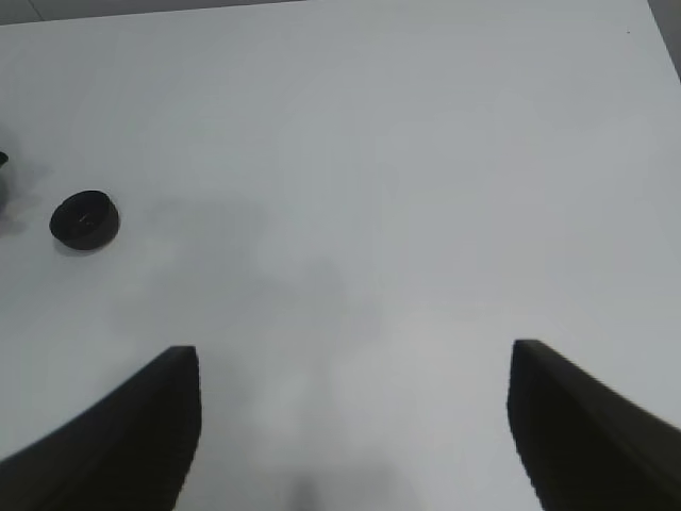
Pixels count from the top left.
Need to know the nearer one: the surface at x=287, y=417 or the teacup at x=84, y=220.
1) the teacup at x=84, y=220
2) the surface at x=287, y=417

2

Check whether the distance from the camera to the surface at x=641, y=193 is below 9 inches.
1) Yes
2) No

2

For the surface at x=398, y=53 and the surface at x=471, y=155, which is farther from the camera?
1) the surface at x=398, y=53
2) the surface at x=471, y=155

1

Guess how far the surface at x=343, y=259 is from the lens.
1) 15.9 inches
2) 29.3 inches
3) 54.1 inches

1

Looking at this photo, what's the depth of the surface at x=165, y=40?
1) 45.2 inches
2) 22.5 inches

2

